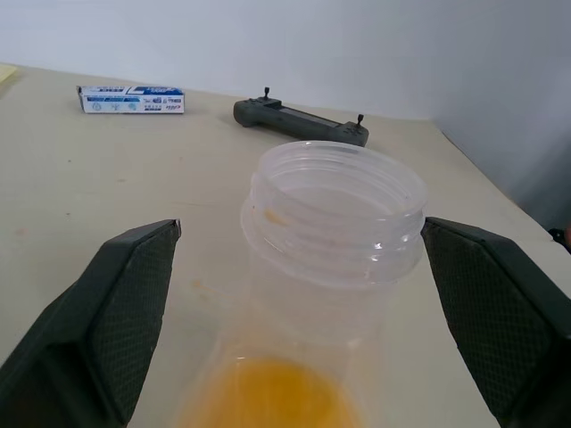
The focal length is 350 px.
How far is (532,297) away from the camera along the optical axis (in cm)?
6.1

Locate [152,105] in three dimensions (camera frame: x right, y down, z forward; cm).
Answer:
(-21.0, -17.8, 57.4)

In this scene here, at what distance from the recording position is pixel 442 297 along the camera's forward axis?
0.293 ft

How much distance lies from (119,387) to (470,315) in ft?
0.237

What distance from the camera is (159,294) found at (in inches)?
3.36

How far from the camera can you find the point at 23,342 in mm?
56

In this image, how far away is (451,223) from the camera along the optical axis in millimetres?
91

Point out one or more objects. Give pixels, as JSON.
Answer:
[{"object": "clear wide-mouthed beaker", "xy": [335, 209]}]

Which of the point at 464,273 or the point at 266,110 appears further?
the point at 266,110

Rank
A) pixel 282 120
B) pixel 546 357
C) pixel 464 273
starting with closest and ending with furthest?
pixel 546 357
pixel 464 273
pixel 282 120

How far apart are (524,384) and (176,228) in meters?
0.088

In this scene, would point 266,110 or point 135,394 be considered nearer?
point 135,394

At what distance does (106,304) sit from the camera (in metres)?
0.060

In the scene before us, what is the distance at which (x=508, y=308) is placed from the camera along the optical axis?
2.55 inches

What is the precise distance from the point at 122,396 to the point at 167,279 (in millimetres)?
32

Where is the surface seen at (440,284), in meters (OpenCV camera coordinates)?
(0.041, 0.018, 0.090)

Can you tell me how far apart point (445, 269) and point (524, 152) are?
2.989ft

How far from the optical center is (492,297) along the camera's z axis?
0.069 meters
